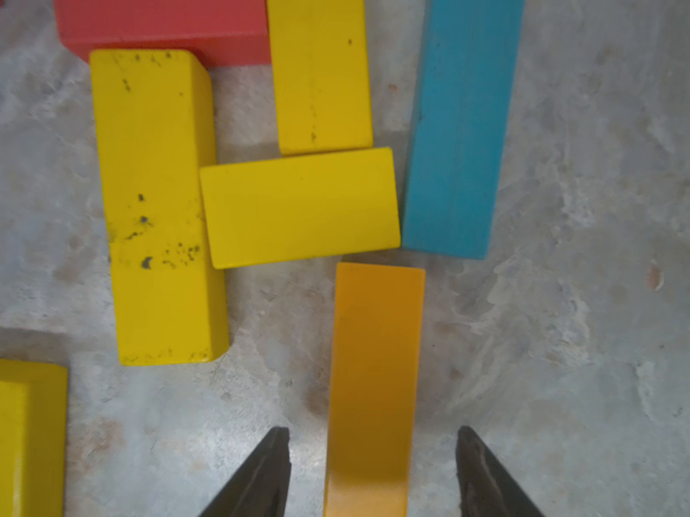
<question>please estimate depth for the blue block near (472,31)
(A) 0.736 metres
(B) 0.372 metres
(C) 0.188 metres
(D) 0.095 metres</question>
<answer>D</answer>
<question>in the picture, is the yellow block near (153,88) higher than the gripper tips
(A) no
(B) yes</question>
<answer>B</answer>
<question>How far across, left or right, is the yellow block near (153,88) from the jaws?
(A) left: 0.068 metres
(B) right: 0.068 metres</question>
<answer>A</answer>
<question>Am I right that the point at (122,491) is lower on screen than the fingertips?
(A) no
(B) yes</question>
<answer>B</answer>
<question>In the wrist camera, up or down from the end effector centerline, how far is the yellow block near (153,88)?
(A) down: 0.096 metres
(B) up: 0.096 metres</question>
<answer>B</answer>
